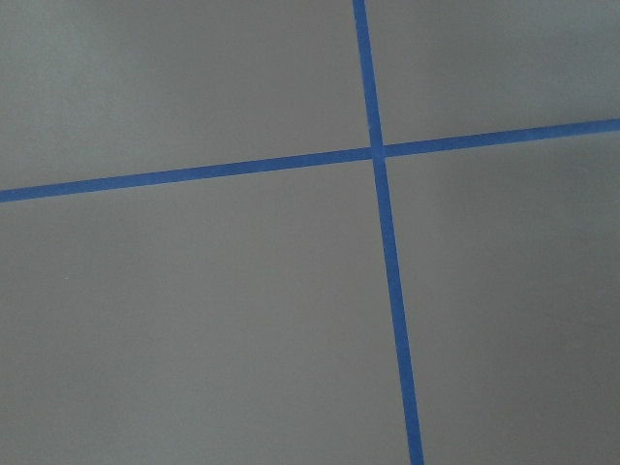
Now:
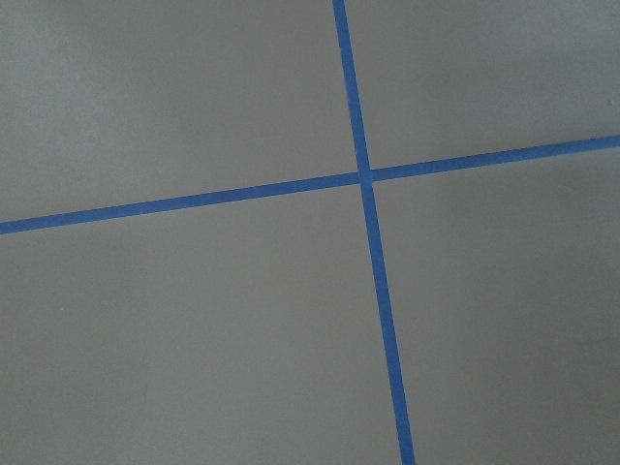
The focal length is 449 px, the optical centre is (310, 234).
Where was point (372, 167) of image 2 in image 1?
[385, 142]
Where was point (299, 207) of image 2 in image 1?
[310, 182]
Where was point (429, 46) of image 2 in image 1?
[446, 22]
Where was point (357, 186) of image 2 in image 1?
[370, 161]
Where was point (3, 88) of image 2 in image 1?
[9, 53]
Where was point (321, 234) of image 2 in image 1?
[331, 210]
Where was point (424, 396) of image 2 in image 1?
[432, 375]
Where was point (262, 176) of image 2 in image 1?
[272, 149]
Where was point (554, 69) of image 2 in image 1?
[572, 48]
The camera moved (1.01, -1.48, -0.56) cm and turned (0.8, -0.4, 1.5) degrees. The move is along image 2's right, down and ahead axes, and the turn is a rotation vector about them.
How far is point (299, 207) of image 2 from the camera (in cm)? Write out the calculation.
Same point in image 1: (310, 182)
Lens distortion: small
With the camera's turn undone = (310, 182) rotated by (-0.8, 0.4, -1.5) degrees = (312, 188)
Disparity in y = 188 - 207 = -19 px
Pixels from centre = 188 - 234 = -46 px
Depth = (focal length * move down - pixels from centre * move ahead) / disparity = (449 * (-1.48) - (-46) * (-0.56)) / (-19) = (-664.52 - 25.76) / (-19) = -690.28 / (-19) = 36.3 cm
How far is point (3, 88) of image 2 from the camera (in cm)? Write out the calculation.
Same point in image 1: (9, 53)
Lens distortion: small
With the camera's turn undone = (9, 53) rotated by (-0.8, 0.4, -1.5) degrees = (11, 69)
Disparity in y = 69 - 88 = -19 px
Pixels from centre = 69 - 234 = -165 px
Depth = (focal length * move down - pixels from centre * move ahead) / disparity = (449 * (-1.48) - (-165) * (-0.56)) / (-19) = (-664.52 - 92.4) / (-19) = -756.92 / (-19) = 39.8 cm
